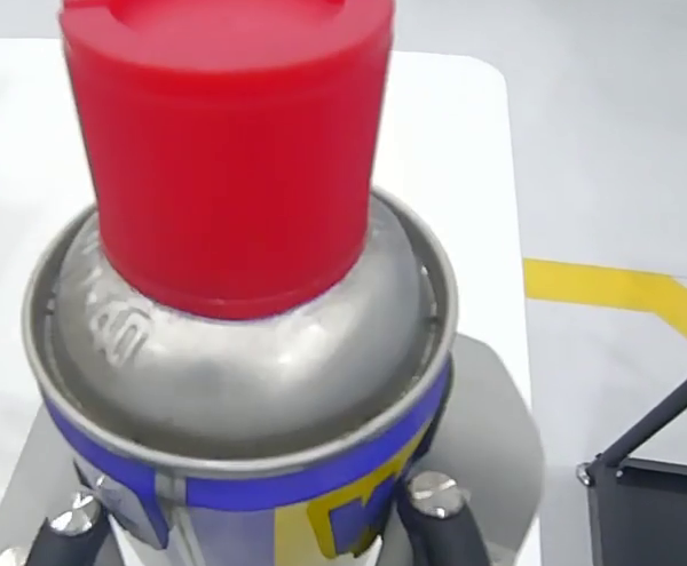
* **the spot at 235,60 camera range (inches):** 2.0
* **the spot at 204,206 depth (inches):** 2.3
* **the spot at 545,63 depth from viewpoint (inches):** 62.9
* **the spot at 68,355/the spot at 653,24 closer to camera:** spot at 68,355
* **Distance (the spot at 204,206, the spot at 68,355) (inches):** 1.2
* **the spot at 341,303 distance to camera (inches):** 2.8
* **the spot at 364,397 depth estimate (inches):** 2.8
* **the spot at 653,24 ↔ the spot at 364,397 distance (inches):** 79.5
